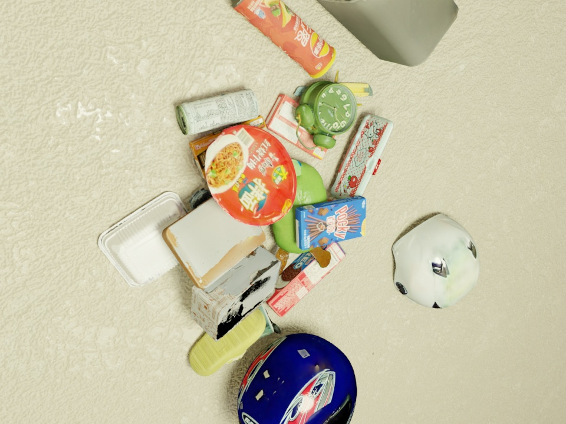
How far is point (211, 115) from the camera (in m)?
0.98
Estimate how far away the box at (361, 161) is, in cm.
117.9
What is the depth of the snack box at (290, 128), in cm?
111.8
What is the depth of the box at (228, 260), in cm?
103.9
